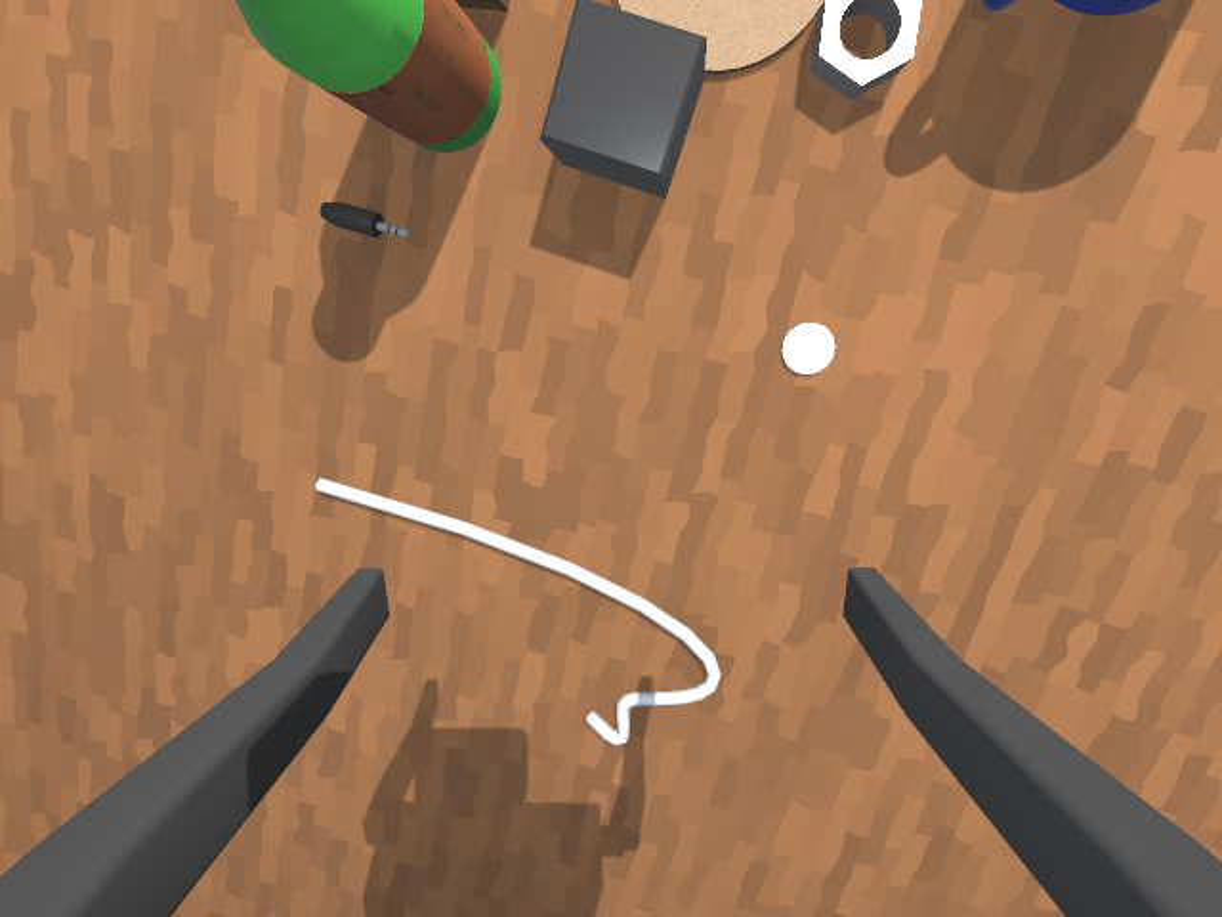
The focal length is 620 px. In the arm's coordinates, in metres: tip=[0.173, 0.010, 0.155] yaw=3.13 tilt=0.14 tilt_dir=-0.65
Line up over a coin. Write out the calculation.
Coin: pixel (808, 348)
Going straight down, the gripper lands at: (654, 434)
Gap right in the image: about 0.064 m
Gap up in the image: about 0.038 m
Image right, in the arm's axes = (cos(yaw), sin(yaw)) = (cos(3.13), sin(3.13)) = (-1.000, 0.012)
Image up, in the arm's axes = (-sin(yaw), cos(yaw)) = (-0.012, -1.000)
Move = gap right * image right + gap up * image up = 0.064 * (-1.000, 0.012) + 0.038 * (-0.012, -1.000) = (-0.064, -0.037) m
New position = tip + move = (0.173, 0.010) + (-0.064, -0.037) = (0.109, -0.027) m
Distance to move = sqrt((-0.064)^2 + (-0.037)^2) = 0.074 m
Lined up before the move (within 0.02 m)? 0.074 >= 0.02, so no
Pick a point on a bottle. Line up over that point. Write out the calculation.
Bottle: pixel (390, 62)
Going straight down, the gripper lands at: (654, 434)
Gap right in the image: about -0.072 m
Gap up in the image: about 0.123 m
Image right, in the arm's axes = (cos(yaw), sin(yaw)) = (cos(3.13), sin(3.13)) = (-1.000, 0.012)
Image up, in the arm's axes = (-sin(yaw), cos(yaw)) = (-0.012, -1.000)
Move = gap right * image right + gap up * image up = -0.072 * (-1.000, 0.012) + 0.123 * (-0.012, -1.000) = (0.071, -0.124) m
New position = tip + move = (0.173, 0.010) + (0.071, -0.124) = (0.244, -0.114) m
Distance to move = sqrt(0.071^2 + (-0.124)^2) = 0.143 m
Lined up before the move (within 0.02 m)? 0.143 >= 0.02, so no
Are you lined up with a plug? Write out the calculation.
Plug: pixel (359, 220)
Going straight down, the gripper lands at: (654, 434)
Gap right in the image: about -0.124 m
Gap up in the image: about 0.091 m
Image right, in the arm's axes = (cos(yaw), sin(yaw)) = (cos(3.13), sin(3.13)) = (-1.000, 0.012)
Image up, in the arm's axes = (-sin(yaw), cos(yaw)) = (-0.012, -1.000)
Move = gap right * image right + gap up * image up = -0.124 * (-1.000, 0.012) + 0.091 * (-0.012, -1.000) = (0.123, -0.092) m
New position = tip + move = (0.173, 0.010) + (0.123, -0.092) = (0.296, -0.082) m
Distance to move = sqrt(0.123^2 + (-0.092)^2) = 0.154 m
Lined up (within 0.02 m)? 0.154 >= 0.02, so no
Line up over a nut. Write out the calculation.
Nut: pixel (850, 69)
Going straight down, the gripper lands at: (654, 434)
Gap right in the image: about 0.067 m
Gap up in the image: about 0.136 m
Image right, in the arm's axes = (cos(yaw), sin(yaw)) = (cos(3.13), sin(3.13)) = (-1.000, 0.012)
Image up, in the arm's axes = (-sin(yaw), cos(yaw)) = (-0.012, -1.000)
Move = gap right * image right + gap up * image up = 0.067 * (-1.000, 0.012) + 0.136 * (-0.012, -1.000) = (-0.069, -0.135) m
New position = tip + move = (0.173, 0.010) + (-0.069, -0.135) = (0.104, -0.125) m
Distance to move = sqrt((-0.069)^2 + (-0.135)^2) = 0.152 m
Lined up before the move (within 0.02 m)? 0.152 >= 0.02, so no
